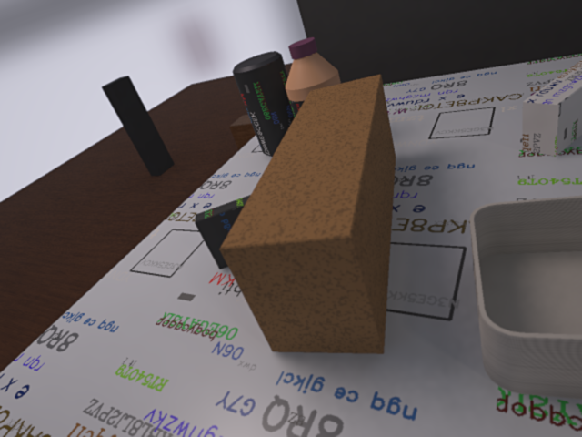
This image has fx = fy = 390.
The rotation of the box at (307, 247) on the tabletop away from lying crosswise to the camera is 76 degrees.
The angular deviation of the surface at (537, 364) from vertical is 0 degrees.
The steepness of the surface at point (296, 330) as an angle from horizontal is 90 degrees.
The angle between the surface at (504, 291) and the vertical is 90 degrees.
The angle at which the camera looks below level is 32 degrees.
